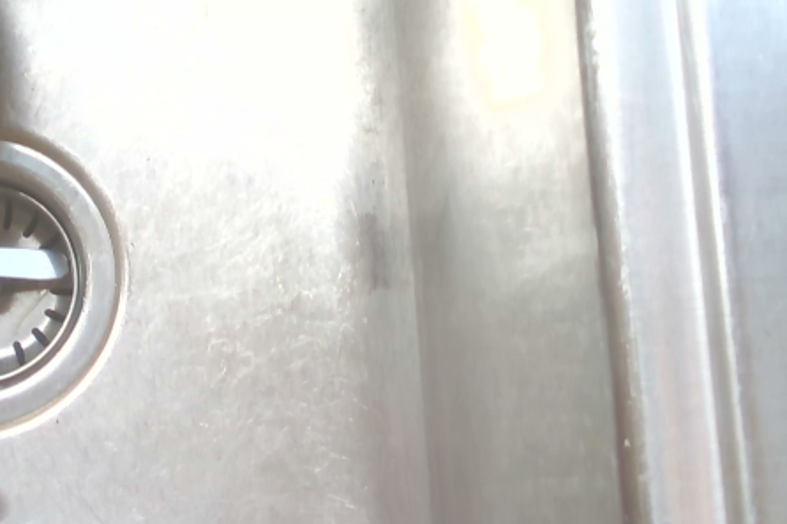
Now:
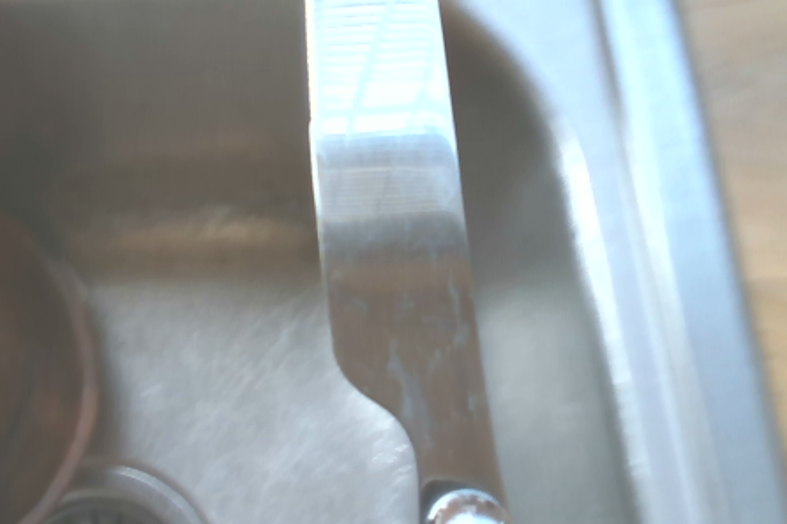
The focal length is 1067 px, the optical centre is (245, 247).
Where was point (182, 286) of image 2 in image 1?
out of view
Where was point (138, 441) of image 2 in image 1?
[23, 107]
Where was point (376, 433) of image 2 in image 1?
[311, 98]
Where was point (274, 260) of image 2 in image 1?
out of view
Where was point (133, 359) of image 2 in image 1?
[15, 6]
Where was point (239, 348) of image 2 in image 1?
out of view
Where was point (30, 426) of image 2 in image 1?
out of view
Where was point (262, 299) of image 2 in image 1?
out of view
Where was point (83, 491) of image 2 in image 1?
out of view
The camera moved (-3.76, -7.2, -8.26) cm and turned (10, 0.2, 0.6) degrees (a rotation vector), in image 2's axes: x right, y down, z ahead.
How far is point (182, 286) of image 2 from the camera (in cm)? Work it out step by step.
Same point in image 1: out of view, so can't triangulate
Estimated depth ≈ 51.8 cm
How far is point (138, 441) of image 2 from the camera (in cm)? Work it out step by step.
Same point in image 1: (23, 107)
Lens distortion: small
Corrected for the turn = (23, 107) rotated by (-10, -0.2, -0.6) degrees = (20, 296)
Shift in y = 296 − 441 = -145 px
Pixels from centre = 296 − 247 = 49 px
Depth = (focal length × move down − pixels from centre × move ahead) / shift = (1067 × (-7.2) − 49 × (-8.26)) / (-145) = (-7682.4 − (-404.74)) / (-145) = -7277.66 / (-145) = 50.2 cm
